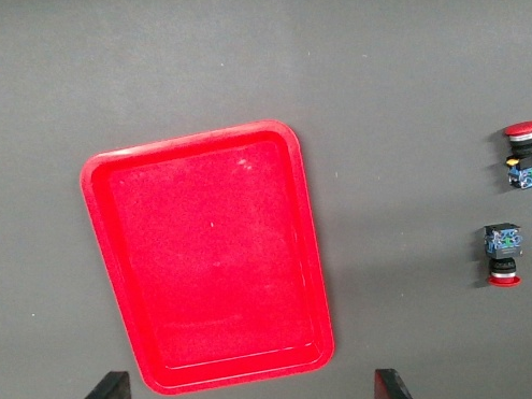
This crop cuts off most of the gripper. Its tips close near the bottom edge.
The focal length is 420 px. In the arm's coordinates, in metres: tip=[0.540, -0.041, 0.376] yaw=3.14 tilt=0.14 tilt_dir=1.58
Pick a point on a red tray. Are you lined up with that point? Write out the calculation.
Red tray: at (202, 218)
Where the gripper would land: (271, 220)
Gap right in the image ≈ -0.089 m
Gap up in the image ≈ 0.004 m
Image right, in the arm's axes = (cos(yaw), sin(yaw)) = (cos(3.14), sin(3.14)) = (-1.000, 0.002)
Image up, in the arm's axes = (-sin(yaw), cos(yaw)) = (-0.002, -1.000)
Move = gap right × image right + gap up × image up = -0.089 × (-1.000, 0.002) + 0.004 × (-0.002, -1.000) = (0.089, -0.004) m
Target = tip + move = (0.540, -0.041) + (0.089, -0.004) = (0.629, -0.045) m
Length of the move = √(0.089² + (-0.004)²) = 0.089 m
Lined up (within 0.02 m)? 0.089 ≥ 0.02, so no
